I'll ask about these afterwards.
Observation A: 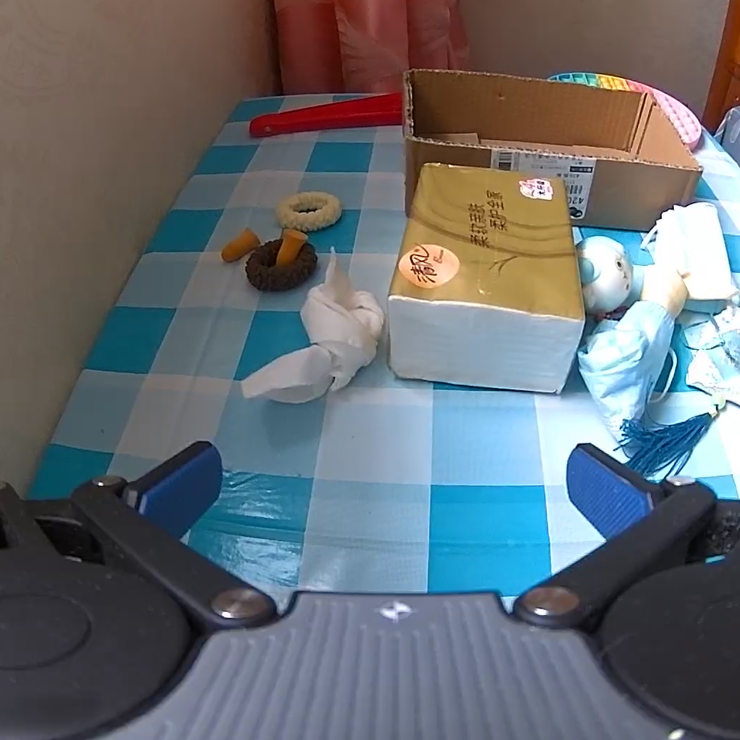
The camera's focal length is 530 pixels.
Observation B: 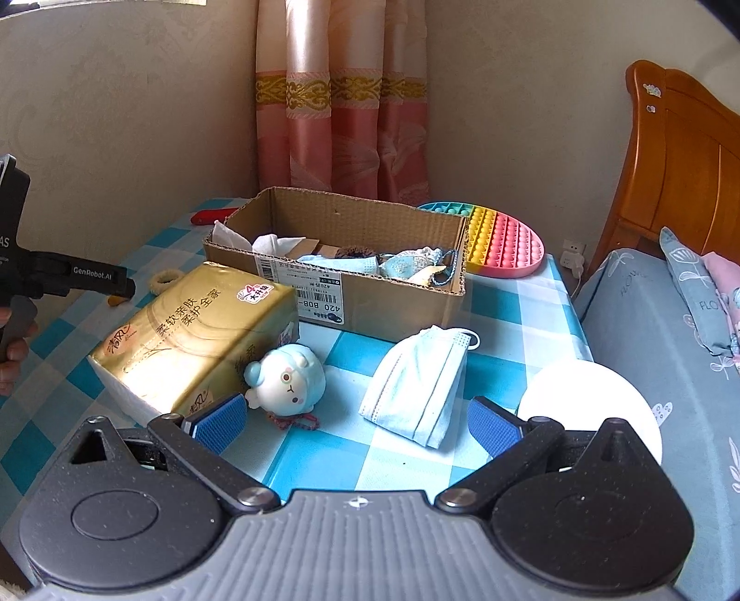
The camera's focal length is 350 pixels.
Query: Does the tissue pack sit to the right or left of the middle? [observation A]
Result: right
